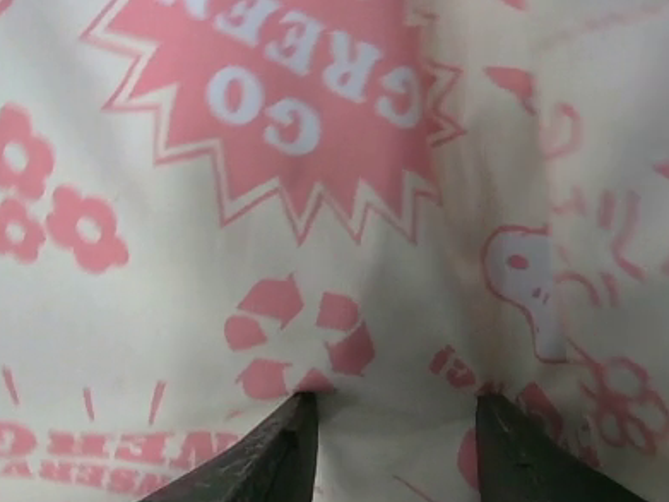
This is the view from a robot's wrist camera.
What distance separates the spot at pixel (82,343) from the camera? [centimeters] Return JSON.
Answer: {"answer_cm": 13.2}
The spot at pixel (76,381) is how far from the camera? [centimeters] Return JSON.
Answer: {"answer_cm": 13.4}
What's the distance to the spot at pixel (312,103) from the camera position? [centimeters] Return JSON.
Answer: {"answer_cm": 11.7}
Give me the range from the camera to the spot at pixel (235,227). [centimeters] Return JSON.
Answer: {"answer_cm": 12.2}
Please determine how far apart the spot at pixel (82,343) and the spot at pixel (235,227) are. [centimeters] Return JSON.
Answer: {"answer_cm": 3.8}
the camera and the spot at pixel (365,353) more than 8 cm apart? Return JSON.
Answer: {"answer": true}
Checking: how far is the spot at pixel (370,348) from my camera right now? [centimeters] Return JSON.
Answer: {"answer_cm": 12.5}
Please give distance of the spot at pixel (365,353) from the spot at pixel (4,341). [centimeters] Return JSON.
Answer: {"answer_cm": 7.0}
